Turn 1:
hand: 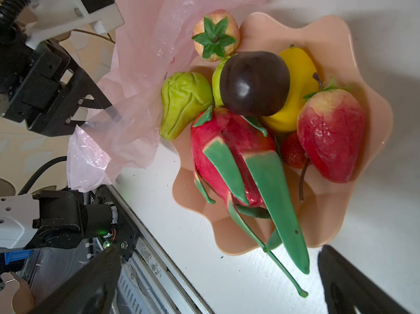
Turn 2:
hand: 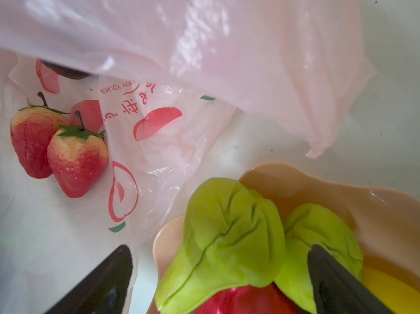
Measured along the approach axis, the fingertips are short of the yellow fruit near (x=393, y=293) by 12 millimeters.
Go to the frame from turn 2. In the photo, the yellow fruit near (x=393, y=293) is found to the right of the gripper.
